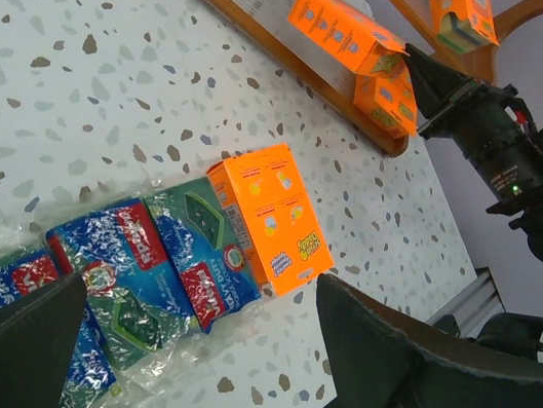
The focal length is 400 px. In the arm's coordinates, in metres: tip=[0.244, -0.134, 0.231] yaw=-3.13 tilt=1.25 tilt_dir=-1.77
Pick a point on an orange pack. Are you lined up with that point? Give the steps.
Orange pack: at (259, 184)
Going straight down, the gripper lands at: (62, 321)
Error right in the image ~ 0.175 m
Error up in the image ~ 0.148 m
Image right, in the arm's axes = (cos(yaw), sin(yaw)) = (cos(-3.13), sin(-3.13)) = (-1.000, -0.012)
Image up, in the arm's axes = (-sin(yaw), cos(yaw)) = (0.012, -1.000)
Move = error right * image right + error up * image up = 0.175 * (-1.000, -0.012) + 0.148 * (0.012, -1.000) = (-0.173, -0.150) m
Target = tip + move = (0.244, -0.134) + (-0.173, -0.150) = (0.071, -0.284) m
Distance to move = sqrt((-0.173)**2 + (-0.150)**2) = 0.229 m
Lined up (within 0.02 m)? 0.229 >= 0.02, so no
